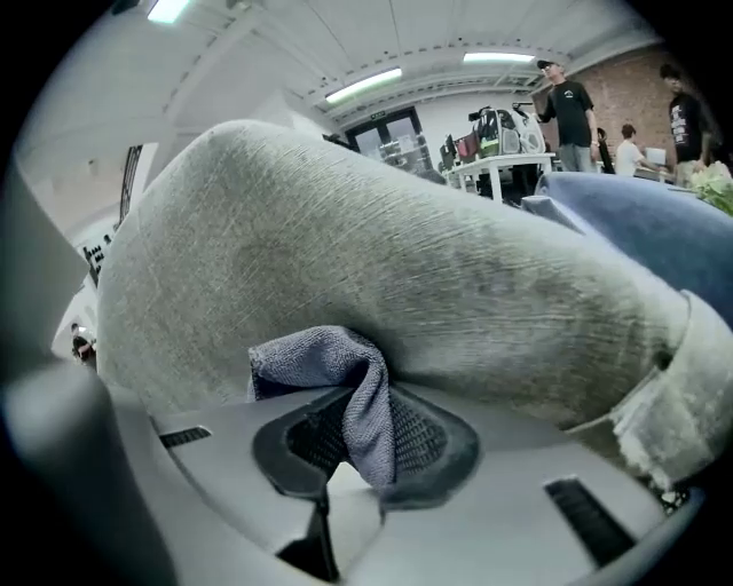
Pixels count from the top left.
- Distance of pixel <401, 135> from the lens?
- 3.41 m.
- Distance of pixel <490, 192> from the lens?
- 1.56 m.
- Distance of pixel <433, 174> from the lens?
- 1.86 m.
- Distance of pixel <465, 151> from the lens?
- 1.34 m.
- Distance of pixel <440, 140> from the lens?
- 3.20 m.
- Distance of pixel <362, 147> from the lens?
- 3.79 m.
